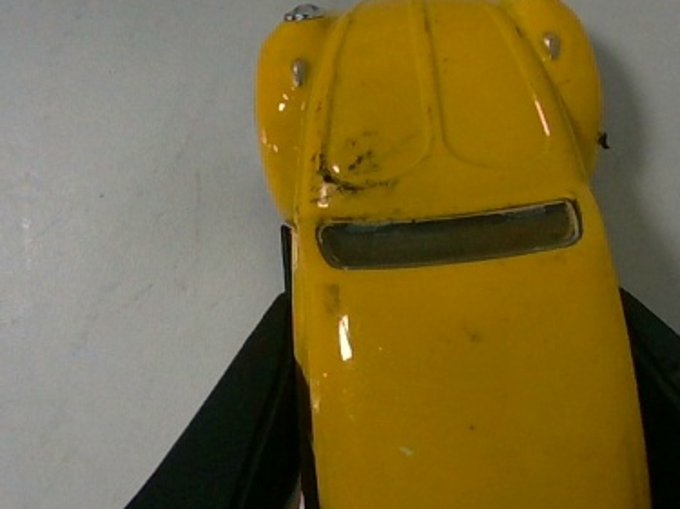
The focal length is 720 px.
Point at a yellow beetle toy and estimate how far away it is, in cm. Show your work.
Pixel: (443, 249)
Edges: (295, 304), (614, 274)
Apparent span = √((614 - 295)² + (304 - 274)²) = 320 px
True span ≈ 3.6 cm
Distance from the camera = focal length · true span / apparent span = 720 · 3.6 / 320 = 8.1 cm
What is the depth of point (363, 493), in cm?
7.2
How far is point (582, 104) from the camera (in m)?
0.095
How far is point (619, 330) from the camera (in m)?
0.079
